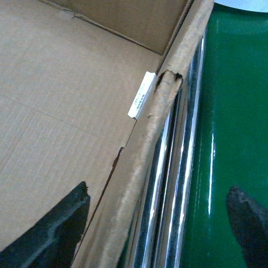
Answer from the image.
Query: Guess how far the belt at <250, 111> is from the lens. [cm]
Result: 33.2
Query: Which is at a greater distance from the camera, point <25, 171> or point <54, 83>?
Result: point <54, 83>
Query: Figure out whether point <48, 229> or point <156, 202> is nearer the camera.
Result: point <48, 229>
